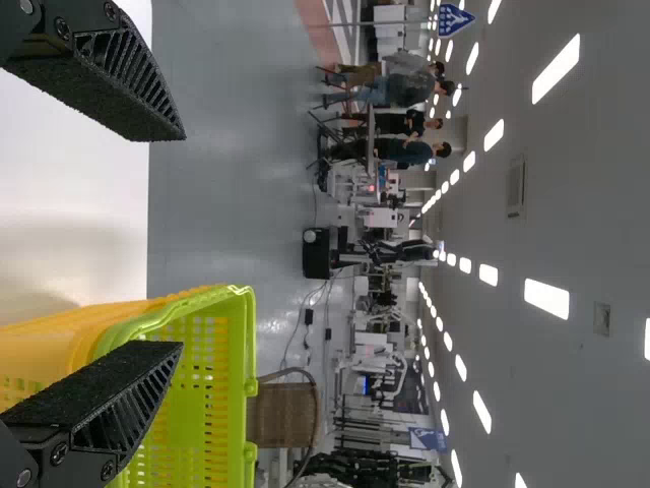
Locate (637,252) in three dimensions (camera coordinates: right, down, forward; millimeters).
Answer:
(2187, 88, 2757)

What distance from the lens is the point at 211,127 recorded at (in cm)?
242.5

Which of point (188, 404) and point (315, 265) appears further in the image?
point (315, 265)

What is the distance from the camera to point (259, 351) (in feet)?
10.814

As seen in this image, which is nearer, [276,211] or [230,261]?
[230,261]

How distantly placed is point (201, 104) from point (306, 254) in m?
2.548

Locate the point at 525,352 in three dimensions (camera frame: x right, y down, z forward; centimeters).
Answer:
(245.8, 137.0, 483.6)

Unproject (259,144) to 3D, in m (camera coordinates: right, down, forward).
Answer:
(-0.523, -0.770, 3.228)

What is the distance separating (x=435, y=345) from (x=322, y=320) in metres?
4.053

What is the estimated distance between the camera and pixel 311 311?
5.021m

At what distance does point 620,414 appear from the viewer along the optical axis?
9.466ft

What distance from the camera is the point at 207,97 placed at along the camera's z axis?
2.384m

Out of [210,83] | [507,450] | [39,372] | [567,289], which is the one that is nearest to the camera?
[39,372]

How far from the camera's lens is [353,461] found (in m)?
4.256

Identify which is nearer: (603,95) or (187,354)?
(187,354)

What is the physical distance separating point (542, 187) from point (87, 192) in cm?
486.4

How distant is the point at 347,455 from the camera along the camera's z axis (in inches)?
171.51

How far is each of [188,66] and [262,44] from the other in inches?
51.57

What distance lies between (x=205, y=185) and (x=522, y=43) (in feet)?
16.462

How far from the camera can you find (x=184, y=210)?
211.9cm

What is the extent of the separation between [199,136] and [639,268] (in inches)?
119.26

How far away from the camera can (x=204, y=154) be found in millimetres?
2340

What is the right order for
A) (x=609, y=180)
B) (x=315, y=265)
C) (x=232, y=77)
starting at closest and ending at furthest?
(x=232, y=77) < (x=609, y=180) < (x=315, y=265)
